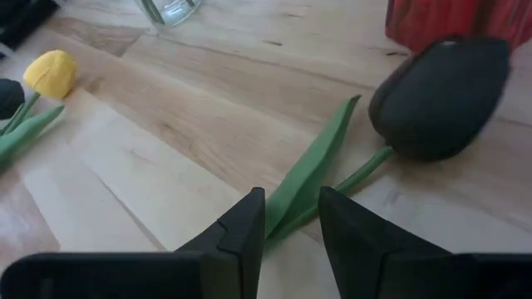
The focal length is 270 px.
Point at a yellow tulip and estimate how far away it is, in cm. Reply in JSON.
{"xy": [51, 71], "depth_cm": 23.9}
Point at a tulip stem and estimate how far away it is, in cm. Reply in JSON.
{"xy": [19, 117], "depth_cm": 24.8}
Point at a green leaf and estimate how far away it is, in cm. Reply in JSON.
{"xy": [293, 198], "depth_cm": 11.3}
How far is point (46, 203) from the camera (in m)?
0.191
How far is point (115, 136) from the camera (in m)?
0.197
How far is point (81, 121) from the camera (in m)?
0.226
